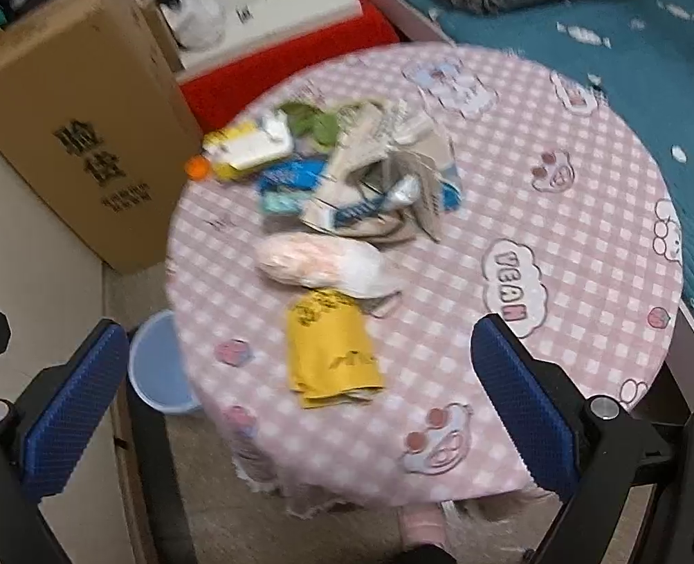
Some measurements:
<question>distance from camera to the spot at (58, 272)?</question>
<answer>It's 96.2 centimetres away.</answer>
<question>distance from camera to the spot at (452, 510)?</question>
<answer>It's 86.5 centimetres away.</answer>
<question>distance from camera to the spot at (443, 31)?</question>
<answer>It's 103.3 centimetres away.</answer>
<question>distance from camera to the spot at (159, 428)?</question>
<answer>It's 104.8 centimetres away.</answer>
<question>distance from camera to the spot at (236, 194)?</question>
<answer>It's 46.3 centimetres away.</answer>
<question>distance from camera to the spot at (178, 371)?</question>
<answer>It's 103.0 centimetres away.</answer>
